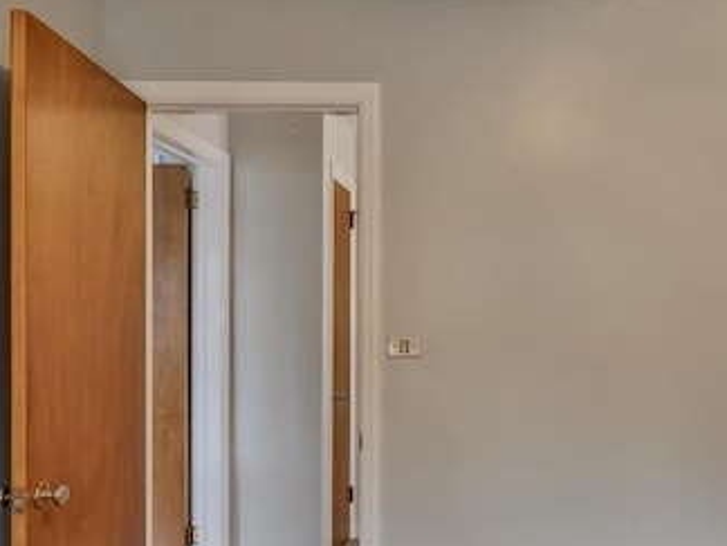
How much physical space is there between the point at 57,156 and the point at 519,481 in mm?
1668

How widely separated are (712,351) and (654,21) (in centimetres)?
114

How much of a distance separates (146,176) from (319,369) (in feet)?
4.42

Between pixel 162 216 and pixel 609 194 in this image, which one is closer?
pixel 609 194

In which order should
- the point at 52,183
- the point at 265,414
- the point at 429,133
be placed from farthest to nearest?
the point at 265,414, the point at 429,133, the point at 52,183

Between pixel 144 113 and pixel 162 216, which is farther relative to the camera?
pixel 162 216

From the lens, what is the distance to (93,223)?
225cm

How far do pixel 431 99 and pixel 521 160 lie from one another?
1.21 feet

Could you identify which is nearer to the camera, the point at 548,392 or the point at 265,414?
the point at 548,392

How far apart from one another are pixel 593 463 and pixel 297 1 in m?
1.87

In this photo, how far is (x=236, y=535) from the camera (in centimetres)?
366

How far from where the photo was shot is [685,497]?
7.46 feet

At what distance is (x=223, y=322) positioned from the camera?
363 centimetres

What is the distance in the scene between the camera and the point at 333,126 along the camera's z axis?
384 cm

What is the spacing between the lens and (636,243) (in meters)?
2.36

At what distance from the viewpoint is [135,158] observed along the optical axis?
258 cm

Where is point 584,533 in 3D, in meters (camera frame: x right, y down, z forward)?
(0.75, 0.89, 2.33)

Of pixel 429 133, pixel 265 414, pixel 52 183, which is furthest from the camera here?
pixel 265 414

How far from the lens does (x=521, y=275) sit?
7.96ft

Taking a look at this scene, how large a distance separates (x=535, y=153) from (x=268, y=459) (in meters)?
2.07

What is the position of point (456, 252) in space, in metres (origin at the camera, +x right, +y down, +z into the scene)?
(0.33, -0.07, 2.47)

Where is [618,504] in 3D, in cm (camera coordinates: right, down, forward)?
(87, 79, 231)

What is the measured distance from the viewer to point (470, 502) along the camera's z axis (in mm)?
2406
